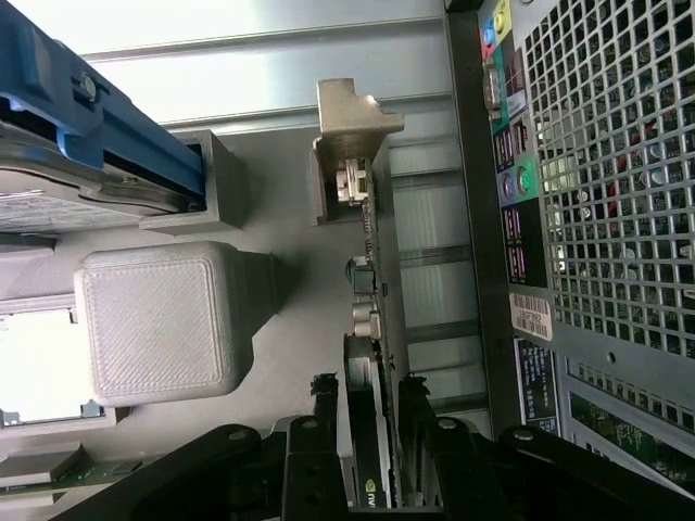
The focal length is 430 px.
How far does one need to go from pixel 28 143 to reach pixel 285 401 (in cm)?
16.4

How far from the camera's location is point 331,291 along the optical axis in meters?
0.216

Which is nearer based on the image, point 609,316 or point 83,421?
point 609,316

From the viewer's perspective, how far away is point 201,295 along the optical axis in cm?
7.5

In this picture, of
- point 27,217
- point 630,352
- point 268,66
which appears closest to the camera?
point 630,352

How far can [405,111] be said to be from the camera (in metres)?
0.220

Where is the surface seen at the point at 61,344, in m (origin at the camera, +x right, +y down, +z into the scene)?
(-0.131, 0.036, 0.195)

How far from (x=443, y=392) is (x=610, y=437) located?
79mm

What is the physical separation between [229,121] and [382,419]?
0.540 ft

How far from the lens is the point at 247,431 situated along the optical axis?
0.101 metres

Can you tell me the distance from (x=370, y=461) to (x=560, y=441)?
6.3 cm

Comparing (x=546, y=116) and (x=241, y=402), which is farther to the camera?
(x=241, y=402)

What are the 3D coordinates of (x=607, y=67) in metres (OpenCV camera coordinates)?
(0.075, -0.057, 0.122)

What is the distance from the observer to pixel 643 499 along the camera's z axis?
0.075 meters

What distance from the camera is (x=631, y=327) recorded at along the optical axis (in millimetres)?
125

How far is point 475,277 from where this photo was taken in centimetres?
21.1

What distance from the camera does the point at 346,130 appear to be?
0.316ft

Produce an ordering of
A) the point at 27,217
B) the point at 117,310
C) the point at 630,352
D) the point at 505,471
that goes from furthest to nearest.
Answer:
the point at 27,217 → the point at 630,352 → the point at 505,471 → the point at 117,310

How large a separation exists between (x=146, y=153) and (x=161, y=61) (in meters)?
0.126

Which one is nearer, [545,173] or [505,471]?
[505,471]

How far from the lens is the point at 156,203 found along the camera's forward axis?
154 millimetres

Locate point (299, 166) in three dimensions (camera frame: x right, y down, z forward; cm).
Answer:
(-2.4, -5.0, 21.5)

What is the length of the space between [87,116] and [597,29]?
5.47 inches
